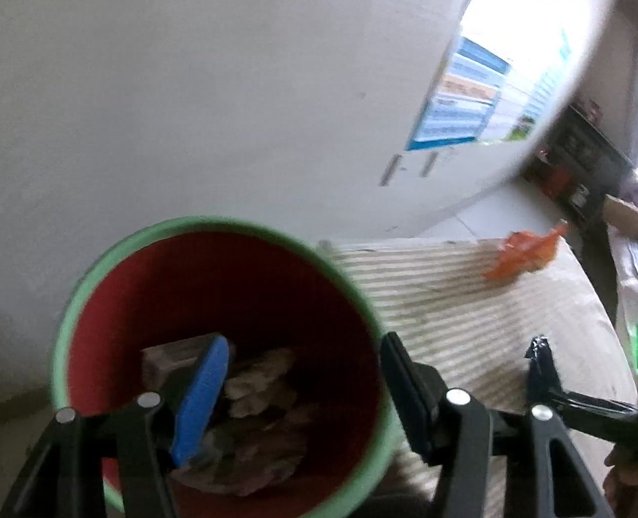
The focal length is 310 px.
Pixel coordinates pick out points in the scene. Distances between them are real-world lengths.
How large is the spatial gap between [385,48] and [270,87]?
0.621 ft

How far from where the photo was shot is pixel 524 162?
1626mm

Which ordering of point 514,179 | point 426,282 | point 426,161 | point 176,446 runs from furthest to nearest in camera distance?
point 514,179, point 426,161, point 426,282, point 176,446

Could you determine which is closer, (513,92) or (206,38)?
(206,38)

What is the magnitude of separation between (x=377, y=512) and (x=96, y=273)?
250 mm

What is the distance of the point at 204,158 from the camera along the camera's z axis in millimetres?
333

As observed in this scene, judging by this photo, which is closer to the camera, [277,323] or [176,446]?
[176,446]

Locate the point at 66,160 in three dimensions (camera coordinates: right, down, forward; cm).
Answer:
(-24.6, -9.8, 21.2)

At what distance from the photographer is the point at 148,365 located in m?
0.26

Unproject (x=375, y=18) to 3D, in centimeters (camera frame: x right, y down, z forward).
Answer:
(7.8, -31.4, 30.3)

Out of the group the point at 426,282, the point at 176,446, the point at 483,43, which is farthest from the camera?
the point at 483,43

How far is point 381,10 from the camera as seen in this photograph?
0.973 ft

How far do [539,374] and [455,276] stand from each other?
0.15m

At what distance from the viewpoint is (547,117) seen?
1263 mm

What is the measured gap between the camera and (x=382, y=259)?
0.30 meters

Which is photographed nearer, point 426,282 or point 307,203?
point 426,282

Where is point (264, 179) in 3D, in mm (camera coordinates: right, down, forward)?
(-78, -116, 428)

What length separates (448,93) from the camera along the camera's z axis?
1.772 ft

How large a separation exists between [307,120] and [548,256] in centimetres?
36.2

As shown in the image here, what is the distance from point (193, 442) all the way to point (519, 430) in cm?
9.3

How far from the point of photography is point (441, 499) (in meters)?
0.04

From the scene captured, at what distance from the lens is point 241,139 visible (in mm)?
349

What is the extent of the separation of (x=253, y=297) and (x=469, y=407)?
0.24 metres
